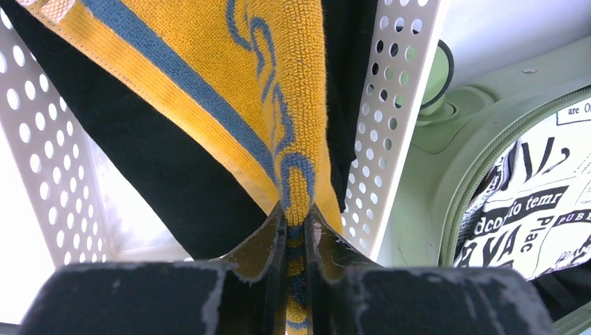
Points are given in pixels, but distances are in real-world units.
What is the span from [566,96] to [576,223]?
0.745 feet

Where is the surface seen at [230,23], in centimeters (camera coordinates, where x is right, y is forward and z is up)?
(-3.6, 15.2, 7.3)

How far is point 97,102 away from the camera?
6.33 inches

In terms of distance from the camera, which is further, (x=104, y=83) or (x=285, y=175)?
(x=104, y=83)

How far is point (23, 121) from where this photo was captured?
0.428 feet

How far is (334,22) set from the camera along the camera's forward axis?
0.21 meters

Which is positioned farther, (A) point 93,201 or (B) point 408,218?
(B) point 408,218

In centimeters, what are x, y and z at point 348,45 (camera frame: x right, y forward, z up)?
(3.5, 21.4, 8.8)

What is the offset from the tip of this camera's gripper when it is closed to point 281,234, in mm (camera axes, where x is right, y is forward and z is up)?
(-4, -50, -3)

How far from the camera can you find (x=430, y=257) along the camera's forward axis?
0.773 feet

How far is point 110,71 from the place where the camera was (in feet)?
0.47

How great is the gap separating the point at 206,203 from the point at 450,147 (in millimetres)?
178

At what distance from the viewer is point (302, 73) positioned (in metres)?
0.11

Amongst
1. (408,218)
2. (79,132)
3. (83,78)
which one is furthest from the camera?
(408,218)

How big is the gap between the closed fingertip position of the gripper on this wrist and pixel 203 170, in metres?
0.09

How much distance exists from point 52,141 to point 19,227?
0.11 meters

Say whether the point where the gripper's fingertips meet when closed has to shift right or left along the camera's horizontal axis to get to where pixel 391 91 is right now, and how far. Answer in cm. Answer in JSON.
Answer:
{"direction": "right", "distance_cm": 6.3}

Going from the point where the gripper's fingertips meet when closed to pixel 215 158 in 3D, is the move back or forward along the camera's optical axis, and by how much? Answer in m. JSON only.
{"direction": "forward", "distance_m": 0.055}

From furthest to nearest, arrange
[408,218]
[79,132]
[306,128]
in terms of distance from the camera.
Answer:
1. [408,218]
2. [79,132]
3. [306,128]

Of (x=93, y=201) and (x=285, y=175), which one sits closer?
(x=285, y=175)

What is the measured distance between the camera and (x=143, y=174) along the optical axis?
194mm

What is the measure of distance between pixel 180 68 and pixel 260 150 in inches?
2.49

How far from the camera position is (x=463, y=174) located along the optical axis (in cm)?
19.5

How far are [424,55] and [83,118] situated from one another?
0.639 feet

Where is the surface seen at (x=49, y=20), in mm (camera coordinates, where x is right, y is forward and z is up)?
(-104, 123, 61)

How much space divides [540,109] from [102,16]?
0.807ft

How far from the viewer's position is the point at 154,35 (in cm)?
14.3
